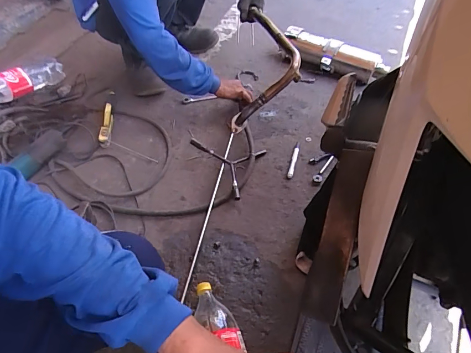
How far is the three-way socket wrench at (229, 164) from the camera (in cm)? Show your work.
Edge pixels: (189, 141), (264, 154)
True span parallel to the image plane ≈ 22.0 cm
Span in the image = √((264 − 189)² + (154 − 141)²) = 76 px
Focal length ≈ 350 px
Depth = focal length × true span / span in the image = 350 × 22.0 / 76 = 101.3 cm
